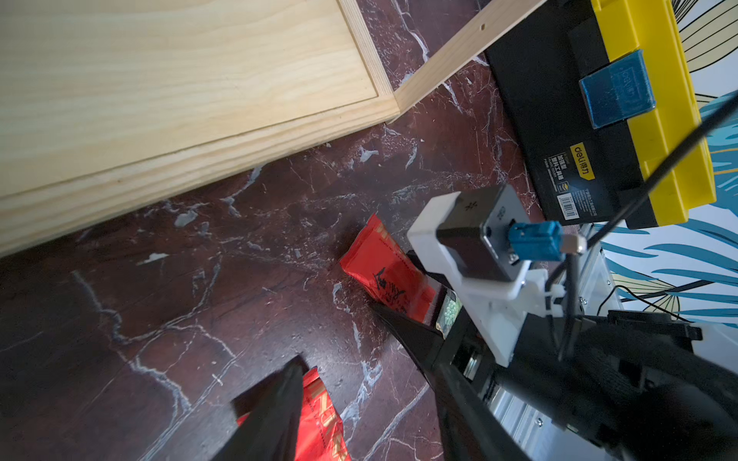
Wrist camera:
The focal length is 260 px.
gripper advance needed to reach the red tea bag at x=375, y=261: 117 mm
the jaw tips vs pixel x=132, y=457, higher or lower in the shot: higher
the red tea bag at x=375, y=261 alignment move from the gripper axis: 6 mm right, then 31 mm down
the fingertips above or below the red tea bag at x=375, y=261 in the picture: below
